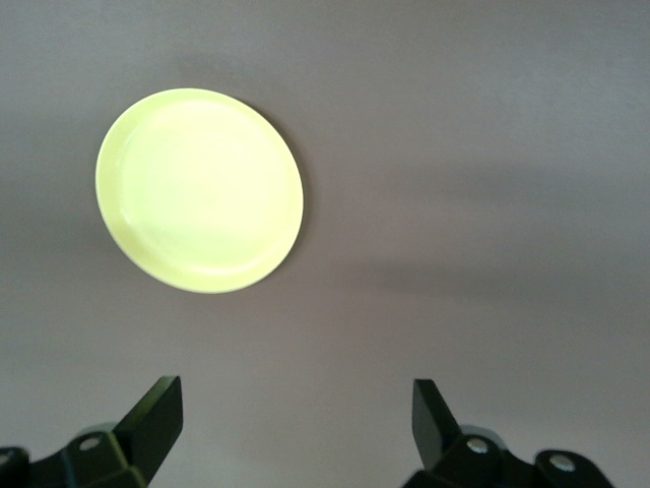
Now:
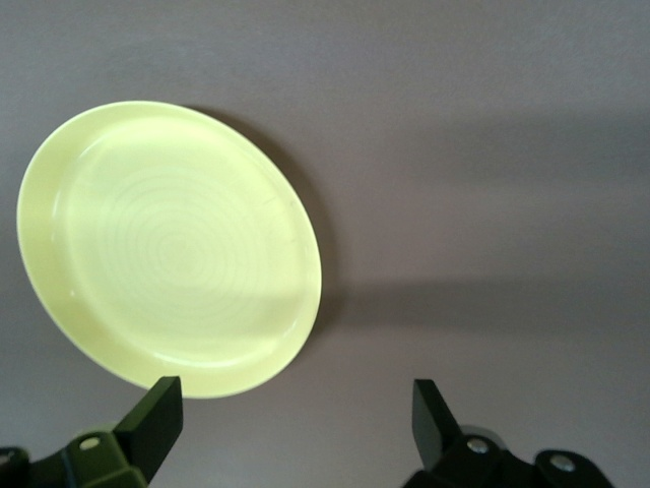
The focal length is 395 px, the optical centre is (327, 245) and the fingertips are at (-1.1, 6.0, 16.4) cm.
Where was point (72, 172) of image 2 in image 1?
[142, 127]
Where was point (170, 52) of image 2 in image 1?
[226, 62]
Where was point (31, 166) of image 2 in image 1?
[118, 120]
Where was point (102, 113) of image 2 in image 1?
[178, 93]
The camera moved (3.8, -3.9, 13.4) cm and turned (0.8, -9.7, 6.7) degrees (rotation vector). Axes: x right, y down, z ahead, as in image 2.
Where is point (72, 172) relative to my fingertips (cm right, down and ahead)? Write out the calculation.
In image 1: (142, 127)
Lens distortion: small
With the camera's turn undone = (142, 127) rotated by (-0.8, 9.7, -6.7) degrees = (208, 157)
Disparity in x = 208 - 72 = 136 px
Pixels from centre = 208 - 327 = -119 px
Depth = (focal length * move right - pixels from centre * move ahead) / disparity = (395 * 3.8 - (-119) * 13.4) / 136 = (1501 - (-1594.6)) / 136 = 3095.6 / 136 = 22.8 cm
Right of the camera ≈ -15.0 cm
Down from the camera ≈ -4.3 cm
From the fingertips = (right, down, depth) - fingertips = (-15.0, -4.3, 22.8) - (-1.1, 6.0, 16.4) = (-13.9, -10.3, 6.4) cm
Between the fingers? no
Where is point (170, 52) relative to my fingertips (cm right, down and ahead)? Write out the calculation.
In image 1: (226, 62)
Lens distortion: small
With the camera's turn undone = (226, 62) rotated by (-0.8, 9.7, -6.7) degrees = (276, 83)
Disparity in x = 276 - 170 = 106 px
Pixels from centre = 276 - 327 = -51 px
Depth = (focal length * move right - pixels from centre * move ahead) / disparity = (395 * 3.8 - (-51) * 13.4) / 106 = (1501 - (-683.4)) / 106 = 2184.4 / 106 = 20.6 cm
Right of the camera ≈ -8.3 cm
Down from the camera ≈ -10.2 cm
From the fingertips = (right, down, depth) - fingertips = (-8.3, -10.2, 20.6) - (-1.1, 6.0, 16.4) = (-7.2, -16.2, 4.2) cm
Between the fingers? no
